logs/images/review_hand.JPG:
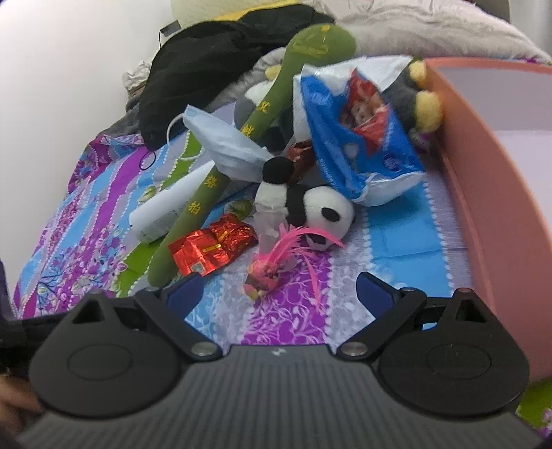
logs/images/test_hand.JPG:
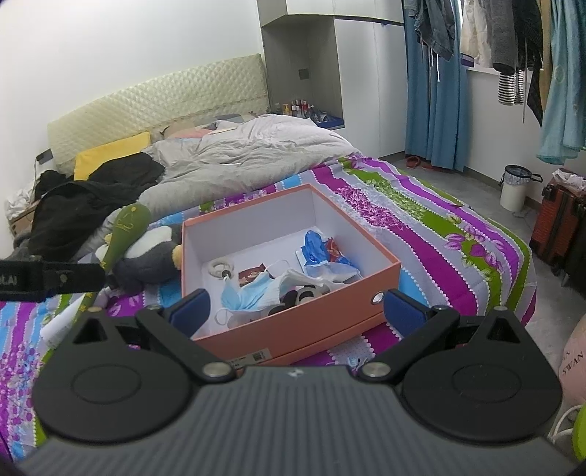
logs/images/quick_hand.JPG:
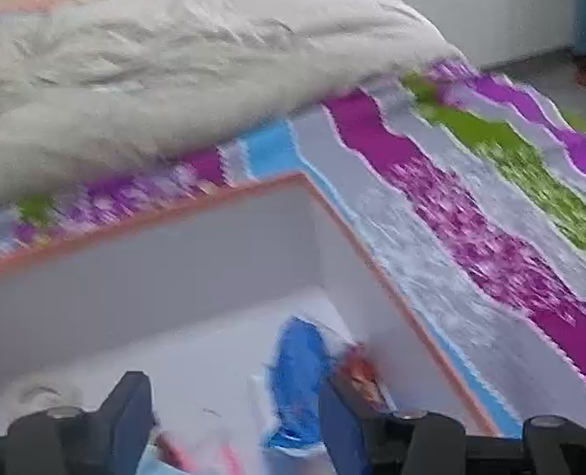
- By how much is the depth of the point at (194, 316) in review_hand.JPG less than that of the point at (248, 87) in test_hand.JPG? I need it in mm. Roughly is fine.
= 1674
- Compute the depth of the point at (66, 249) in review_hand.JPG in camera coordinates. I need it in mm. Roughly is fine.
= 452
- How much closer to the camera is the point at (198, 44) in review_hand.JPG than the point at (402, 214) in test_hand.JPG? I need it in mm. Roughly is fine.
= 178
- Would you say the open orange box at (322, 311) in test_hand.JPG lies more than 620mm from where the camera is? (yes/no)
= No
